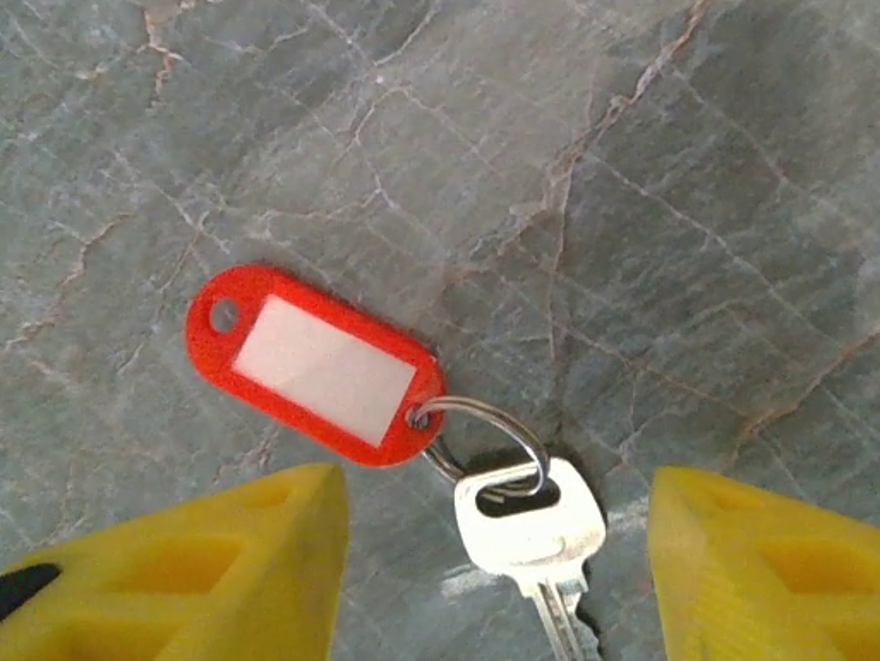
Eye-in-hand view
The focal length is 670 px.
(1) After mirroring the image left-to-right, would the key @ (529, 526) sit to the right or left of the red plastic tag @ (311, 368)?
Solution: left
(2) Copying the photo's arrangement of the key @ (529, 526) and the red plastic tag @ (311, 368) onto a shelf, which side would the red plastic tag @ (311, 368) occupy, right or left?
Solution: left
